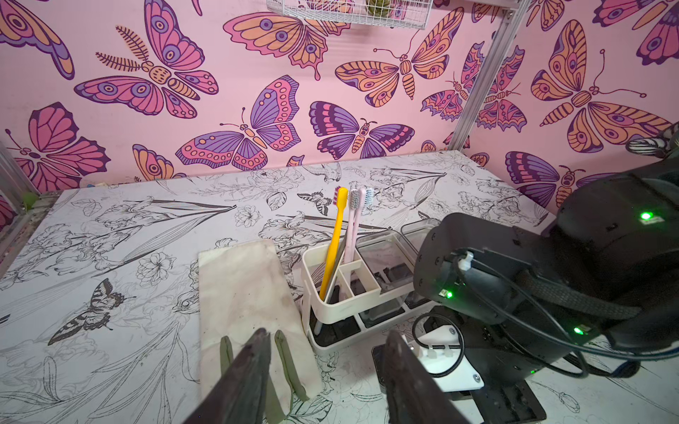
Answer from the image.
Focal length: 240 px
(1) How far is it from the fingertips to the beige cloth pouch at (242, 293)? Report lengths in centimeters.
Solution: The fingertips are 30.3 centimeters from the beige cloth pouch at (242, 293).
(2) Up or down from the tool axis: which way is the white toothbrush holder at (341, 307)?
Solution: For pointing at the white toothbrush holder at (341, 307), the required vertical shift in the gripper frame is down.
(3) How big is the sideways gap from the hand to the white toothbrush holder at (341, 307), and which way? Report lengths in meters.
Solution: About 0.014 meters to the right.
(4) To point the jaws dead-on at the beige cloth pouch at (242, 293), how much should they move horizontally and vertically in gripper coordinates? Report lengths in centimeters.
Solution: To line the gripper up with the beige cloth pouch at (242, 293) in its own frame, it should move 13.0 centimeters to the left and 18.2 centimeters down.
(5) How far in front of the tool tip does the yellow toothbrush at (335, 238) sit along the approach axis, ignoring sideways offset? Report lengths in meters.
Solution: Close to 0.189 meters.
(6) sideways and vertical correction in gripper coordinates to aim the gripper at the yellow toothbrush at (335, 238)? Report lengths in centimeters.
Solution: In the gripper's own frame, pointing the fingers straight at the yellow toothbrush at (335, 238) calls for a shift of 0.9 centimeters to the right and 7.9 centimeters down.
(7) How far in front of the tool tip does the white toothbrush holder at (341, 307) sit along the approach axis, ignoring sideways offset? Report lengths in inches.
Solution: 4.7 inches in the pointing direction.
